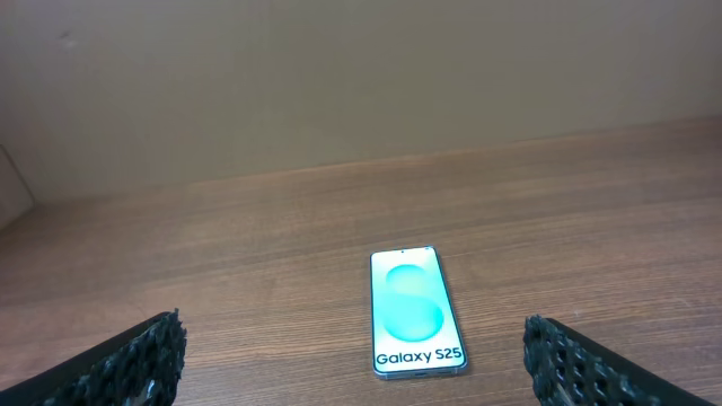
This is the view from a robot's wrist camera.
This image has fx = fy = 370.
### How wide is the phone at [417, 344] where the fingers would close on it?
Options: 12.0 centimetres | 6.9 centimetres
6.9 centimetres

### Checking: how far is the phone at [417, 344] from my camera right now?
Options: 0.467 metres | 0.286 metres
0.286 metres

